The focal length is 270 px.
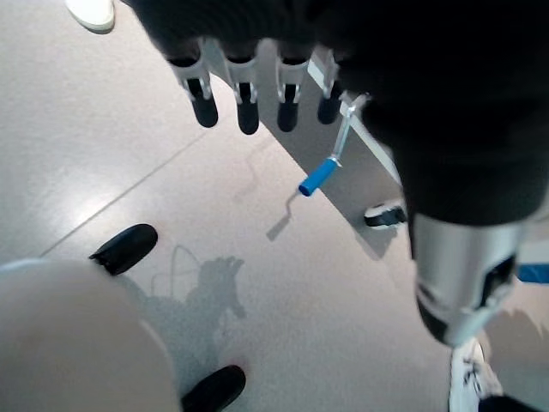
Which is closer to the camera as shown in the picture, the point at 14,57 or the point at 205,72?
the point at 205,72

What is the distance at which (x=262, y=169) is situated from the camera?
27.46 inches

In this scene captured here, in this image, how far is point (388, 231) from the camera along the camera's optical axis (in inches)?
31.78

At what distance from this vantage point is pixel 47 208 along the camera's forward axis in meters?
0.52

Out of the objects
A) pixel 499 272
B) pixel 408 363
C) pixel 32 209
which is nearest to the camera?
pixel 499 272

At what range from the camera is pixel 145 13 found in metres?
0.07

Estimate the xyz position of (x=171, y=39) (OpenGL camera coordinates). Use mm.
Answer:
(-32, 55, -81)

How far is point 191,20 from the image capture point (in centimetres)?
7.2

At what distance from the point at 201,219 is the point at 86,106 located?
0.34m

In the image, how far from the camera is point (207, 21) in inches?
2.80

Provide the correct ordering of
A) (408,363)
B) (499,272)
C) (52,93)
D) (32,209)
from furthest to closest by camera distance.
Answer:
(408,363)
(52,93)
(32,209)
(499,272)

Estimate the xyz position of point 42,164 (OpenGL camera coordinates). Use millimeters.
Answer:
(-468, 112, -532)

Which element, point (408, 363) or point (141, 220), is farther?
point (408, 363)

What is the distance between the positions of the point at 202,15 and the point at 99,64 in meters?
0.72

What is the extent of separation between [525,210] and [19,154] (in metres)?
0.74

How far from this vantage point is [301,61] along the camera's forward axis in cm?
15.2

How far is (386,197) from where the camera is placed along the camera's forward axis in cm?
83.0

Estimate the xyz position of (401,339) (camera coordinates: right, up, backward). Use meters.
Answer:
(0.340, -0.331, -0.751)

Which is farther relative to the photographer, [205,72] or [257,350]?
[257,350]

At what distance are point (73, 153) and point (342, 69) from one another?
0.66 m

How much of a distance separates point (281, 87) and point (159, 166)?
52.0 centimetres

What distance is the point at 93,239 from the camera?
538mm

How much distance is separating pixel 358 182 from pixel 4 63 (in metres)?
0.86
